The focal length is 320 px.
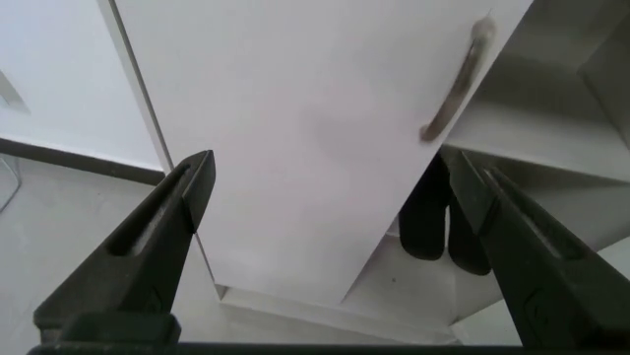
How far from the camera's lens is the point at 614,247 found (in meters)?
0.359

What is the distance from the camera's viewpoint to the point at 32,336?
60.6 centimetres

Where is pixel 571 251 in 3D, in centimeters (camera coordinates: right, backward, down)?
(6.3, -7.8, 1.8)

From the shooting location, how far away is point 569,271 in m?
0.072

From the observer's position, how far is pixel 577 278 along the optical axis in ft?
0.231

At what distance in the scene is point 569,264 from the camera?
74mm

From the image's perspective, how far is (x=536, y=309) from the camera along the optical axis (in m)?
0.078

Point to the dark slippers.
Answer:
[440,222]

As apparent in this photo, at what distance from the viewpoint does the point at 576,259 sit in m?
0.076

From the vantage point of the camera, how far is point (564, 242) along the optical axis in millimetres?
80
